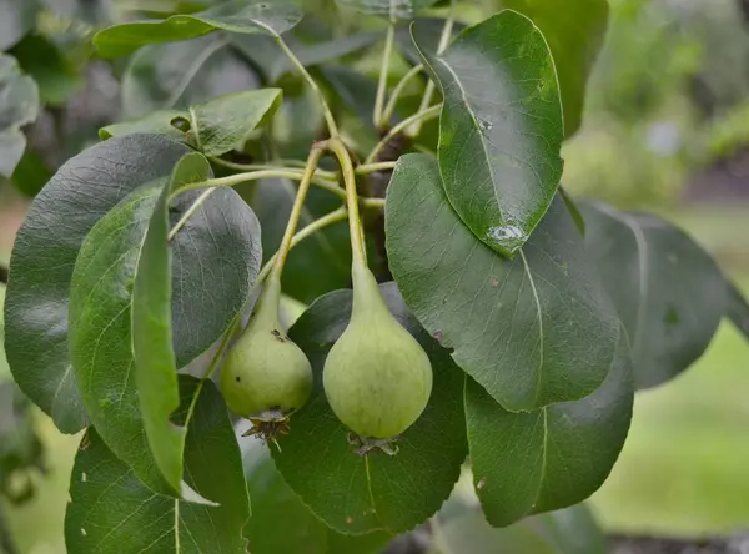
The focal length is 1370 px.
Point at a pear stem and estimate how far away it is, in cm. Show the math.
Pixel: (297, 208)
Edge pixels: (275, 276), (318, 145)
Span in the image = √((318 − 275)² + (276 − 145)²) = 138 px
Actual span ≈ 3.6 cm
Distance from the camera = focal length × actual span / span in the image = 1370 × 3.6 / 138 = 35.7 cm
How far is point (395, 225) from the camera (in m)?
0.344
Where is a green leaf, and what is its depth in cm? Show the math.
Pixel: (159, 330)
Edge pixels: (166, 482), (186, 155)
Span in the image = √((186 − 166)² + (482 − 155)²) = 328 px
Actual span ≈ 7.0 cm
Distance from the camera = focal length × actual span / span in the image = 1370 × 7.0 / 328 = 29.2 cm
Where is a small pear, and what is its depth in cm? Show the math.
Pixel: (375, 367)
Edge pixels: (360, 262), (385, 437)
Span in the image = √((385 − 360)² + (437 − 262)²) = 177 px
Actual span ≈ 4.2 cm
Distance from the camera = focal length × actual span / span in the image = 1370 × 4.2 / 177 = 32.5 cm
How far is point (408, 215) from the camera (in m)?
0.347
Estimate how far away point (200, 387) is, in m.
0.366
